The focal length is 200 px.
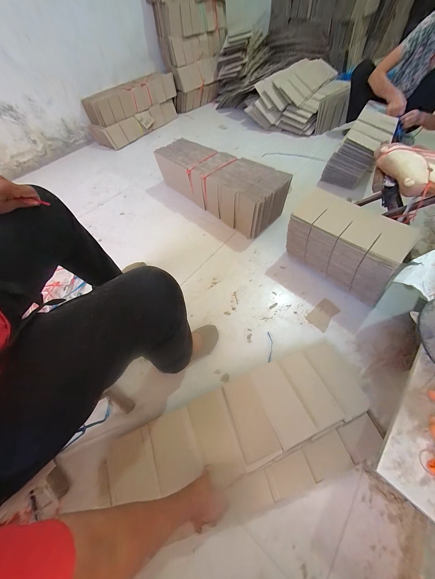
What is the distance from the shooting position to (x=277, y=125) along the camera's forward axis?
4.834ft

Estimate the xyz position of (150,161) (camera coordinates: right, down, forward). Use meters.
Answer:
(-0.468, -0.897, 1.382)

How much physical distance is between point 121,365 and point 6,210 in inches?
15.22

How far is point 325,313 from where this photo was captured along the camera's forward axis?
0.74 metres

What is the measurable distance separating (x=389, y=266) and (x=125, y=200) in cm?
125.6

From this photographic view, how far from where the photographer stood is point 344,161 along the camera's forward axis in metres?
1.03

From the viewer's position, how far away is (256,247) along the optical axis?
36.35 inches

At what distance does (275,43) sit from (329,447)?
267.0cm

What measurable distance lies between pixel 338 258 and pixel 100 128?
1715 mm

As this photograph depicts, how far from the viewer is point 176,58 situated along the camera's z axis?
137.6 centimetres

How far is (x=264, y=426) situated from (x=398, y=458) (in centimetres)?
27.0

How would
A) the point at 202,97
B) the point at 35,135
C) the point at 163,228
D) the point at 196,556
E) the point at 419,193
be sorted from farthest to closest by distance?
the point at 202,97 → the point at 35,135 → the point at 163,228 → the point at 419,193 → the point at 196,556

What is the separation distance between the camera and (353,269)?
66.5 cm

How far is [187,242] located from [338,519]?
104.7 cm

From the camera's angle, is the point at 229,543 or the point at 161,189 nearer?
the point at 229,543

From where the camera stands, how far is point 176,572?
435 millimetres

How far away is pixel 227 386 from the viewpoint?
0.59 meters

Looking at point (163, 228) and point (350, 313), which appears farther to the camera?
point (163, 228)

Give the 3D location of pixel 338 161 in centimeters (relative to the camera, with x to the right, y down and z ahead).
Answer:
(63.6, -67.7, 104.1)

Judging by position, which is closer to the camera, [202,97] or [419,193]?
[419,193]

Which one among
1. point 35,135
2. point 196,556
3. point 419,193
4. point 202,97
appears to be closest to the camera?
point 196,556

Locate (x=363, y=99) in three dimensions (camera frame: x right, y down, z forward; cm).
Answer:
(92.0, -120.1, 124.9)

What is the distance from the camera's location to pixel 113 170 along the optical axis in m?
1.32
